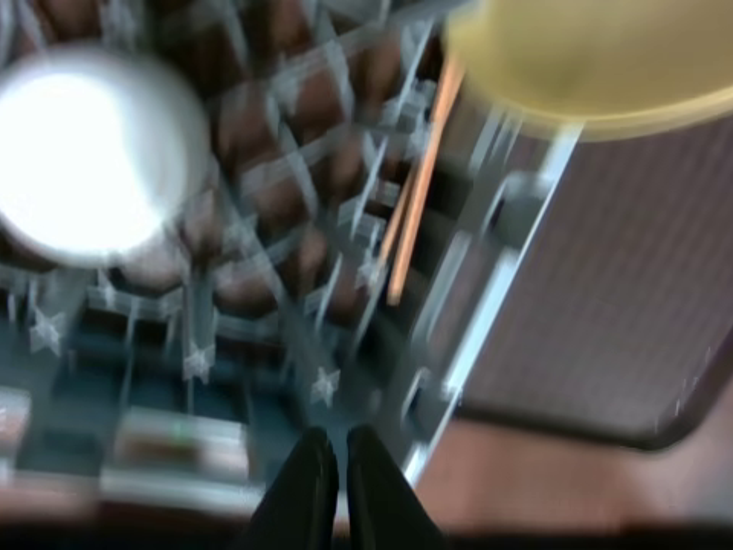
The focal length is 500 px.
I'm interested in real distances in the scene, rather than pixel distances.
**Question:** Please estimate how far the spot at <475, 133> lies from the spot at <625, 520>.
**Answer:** 412 millimeters

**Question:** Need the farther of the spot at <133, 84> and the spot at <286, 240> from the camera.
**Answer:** The spot at <286, 240>

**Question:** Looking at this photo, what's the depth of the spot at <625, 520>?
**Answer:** 468 millimeters

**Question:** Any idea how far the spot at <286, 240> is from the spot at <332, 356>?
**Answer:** 77 millimeters

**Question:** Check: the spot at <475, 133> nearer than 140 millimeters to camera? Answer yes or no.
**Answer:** No

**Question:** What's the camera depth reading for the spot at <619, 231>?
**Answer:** 346 millimeters

